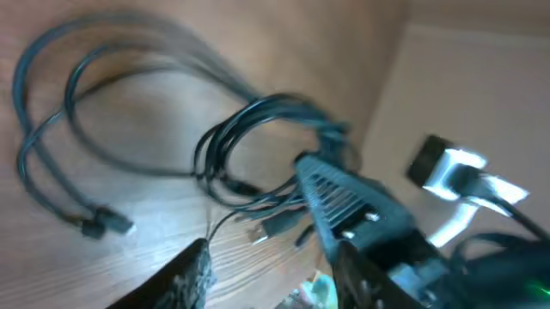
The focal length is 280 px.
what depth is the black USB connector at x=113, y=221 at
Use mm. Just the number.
215

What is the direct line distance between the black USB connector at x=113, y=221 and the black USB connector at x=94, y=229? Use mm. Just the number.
15

